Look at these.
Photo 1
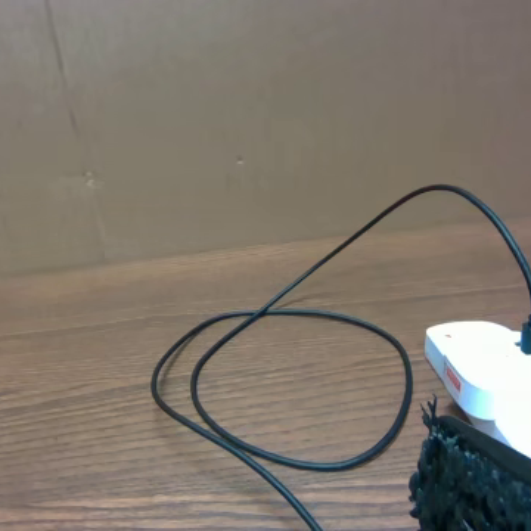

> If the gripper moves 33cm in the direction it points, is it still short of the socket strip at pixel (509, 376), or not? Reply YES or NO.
NO
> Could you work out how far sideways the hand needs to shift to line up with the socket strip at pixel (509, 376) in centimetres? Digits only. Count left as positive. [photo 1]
-18.4
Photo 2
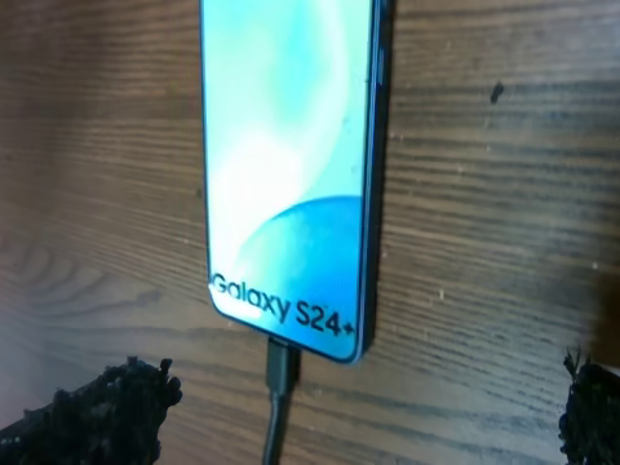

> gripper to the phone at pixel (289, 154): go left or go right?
left
